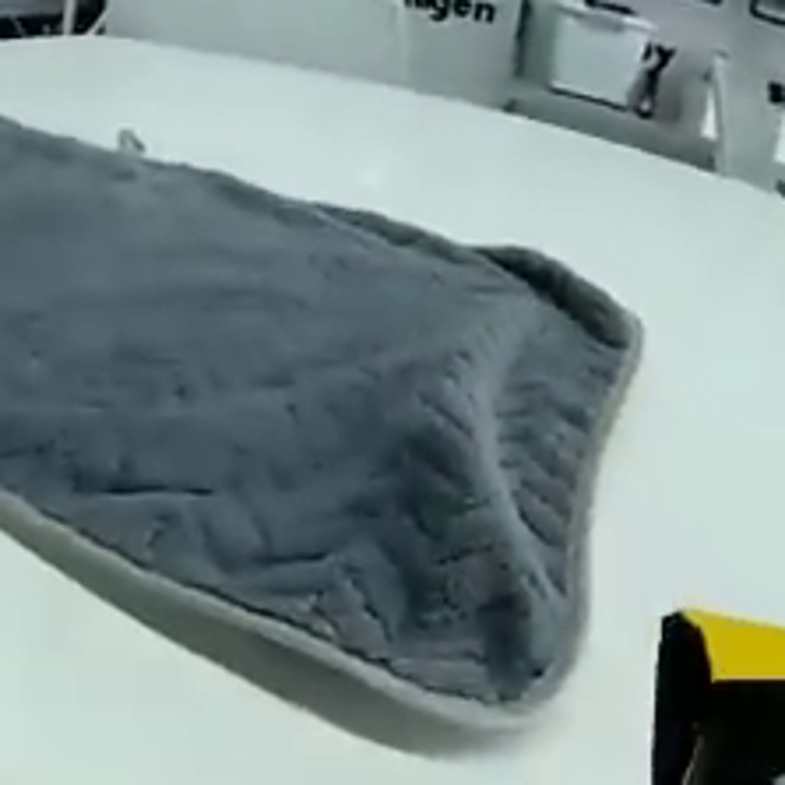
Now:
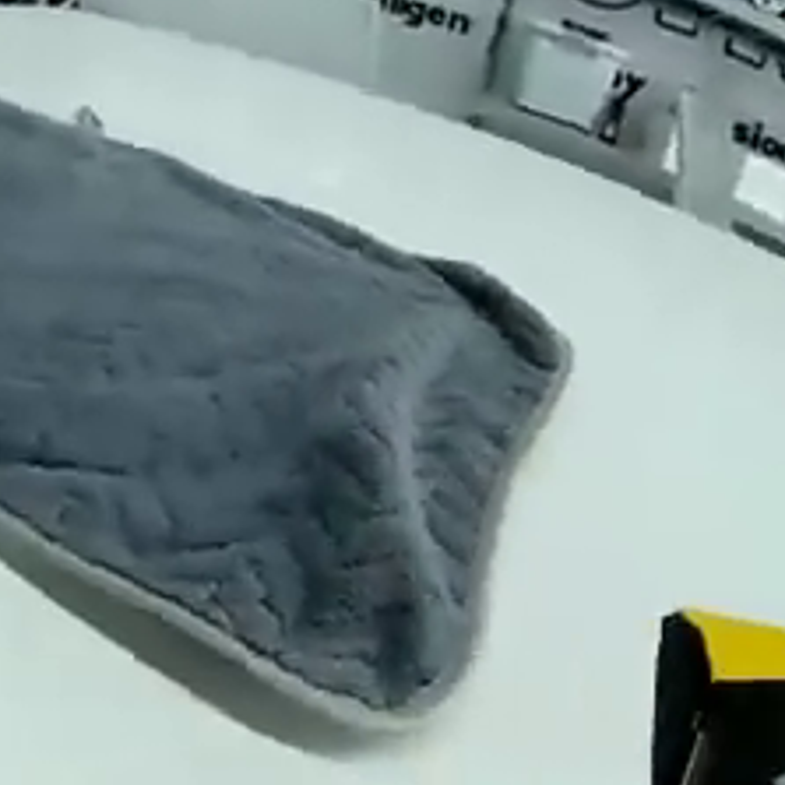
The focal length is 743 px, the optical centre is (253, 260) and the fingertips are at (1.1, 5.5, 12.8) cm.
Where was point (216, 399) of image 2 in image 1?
[292, 409]
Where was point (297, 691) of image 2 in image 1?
[406, 695]
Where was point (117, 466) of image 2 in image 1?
[204, 486]
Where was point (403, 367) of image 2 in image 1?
[476, 360]
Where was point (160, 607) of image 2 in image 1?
[258, 623]
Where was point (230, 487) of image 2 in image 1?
[315, 495]
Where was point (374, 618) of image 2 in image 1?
[478, 615]
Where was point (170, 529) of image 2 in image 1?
[262, 545]
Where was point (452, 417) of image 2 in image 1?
[530, 405]
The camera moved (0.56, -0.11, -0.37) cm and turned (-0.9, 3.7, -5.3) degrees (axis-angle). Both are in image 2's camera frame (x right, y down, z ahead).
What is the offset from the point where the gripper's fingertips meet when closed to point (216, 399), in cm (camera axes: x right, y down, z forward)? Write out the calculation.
In image 1: (292, 409)
Lens distortion: too large to triangulate
Depth by eye ≈ 25.0 cm
Right of the camera = (x − centre x) × depth / focal length = (216 − 253) × 25.0 / 743 = -1.2 cm
Down from the camera = (y − centre y) × depth / focal length = (399 − 260) × 25.0 / 743 = 4.7 cm
Offset = (right, down, depth) − fingertips = (-1.2, 4.7, 25.0) − (1.1, 5.5, 12.8) = (-2.3, -0.8, 12.2) cm
Between the fingers? no
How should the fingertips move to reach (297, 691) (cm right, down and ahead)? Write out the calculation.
In image 1: (406, 695)
Lens distortion: too large to triangulate
Depth by eye ≈ 14.8 cm
Right of the camera ≈ 1.0 cm
Down from the camera ≈ 9.8 cm
Offset = (right, down, depth) − fingertips = (1.0, 9.8, 14.8) − (1.1, 5.5, 12.8) = (-0.1, 4.3, 2.0) cm
Between the fingers? no
